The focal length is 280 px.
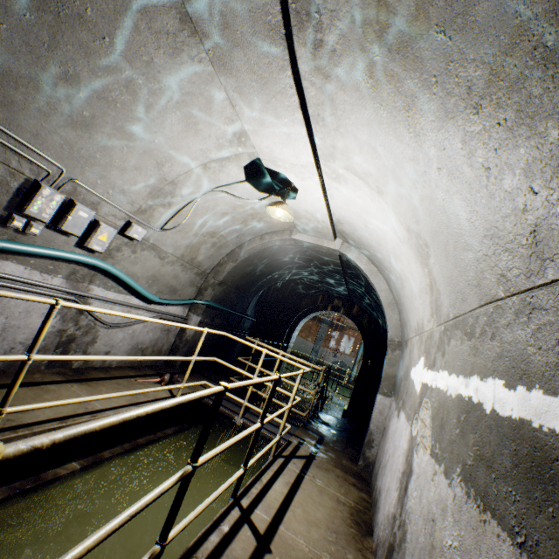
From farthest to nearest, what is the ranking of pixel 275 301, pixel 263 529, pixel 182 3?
pixel 275 301, pixel 263 529, pixel 182 3

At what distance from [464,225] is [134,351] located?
5587 mm

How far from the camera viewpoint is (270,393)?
2.94m

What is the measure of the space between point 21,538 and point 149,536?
1.20 m

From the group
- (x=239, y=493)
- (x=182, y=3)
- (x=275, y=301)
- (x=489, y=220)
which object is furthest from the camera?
(x=275, y=301)

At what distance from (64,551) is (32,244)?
3.15 meters

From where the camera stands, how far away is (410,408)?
10.1 ft

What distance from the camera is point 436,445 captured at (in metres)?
1.91

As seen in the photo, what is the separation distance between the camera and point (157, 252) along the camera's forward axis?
500 centimetres

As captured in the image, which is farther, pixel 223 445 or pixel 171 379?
pixel 171 379

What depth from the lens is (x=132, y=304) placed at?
4844 mm

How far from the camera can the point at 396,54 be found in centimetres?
170

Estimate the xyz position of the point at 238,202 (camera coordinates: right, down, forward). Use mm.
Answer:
(-743, -1414, 5113)

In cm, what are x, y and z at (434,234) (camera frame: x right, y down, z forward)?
(128, -37, 231)

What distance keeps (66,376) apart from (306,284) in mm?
8999

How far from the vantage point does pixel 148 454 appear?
4383mm

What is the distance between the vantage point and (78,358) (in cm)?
277

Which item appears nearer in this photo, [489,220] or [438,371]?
[489,220]

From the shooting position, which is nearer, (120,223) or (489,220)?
(489,220)

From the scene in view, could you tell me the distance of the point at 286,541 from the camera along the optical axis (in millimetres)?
2477

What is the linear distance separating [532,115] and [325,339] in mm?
26513

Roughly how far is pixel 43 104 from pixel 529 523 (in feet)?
14.4

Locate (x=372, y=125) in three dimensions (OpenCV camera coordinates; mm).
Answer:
(792, -1312, 2379)
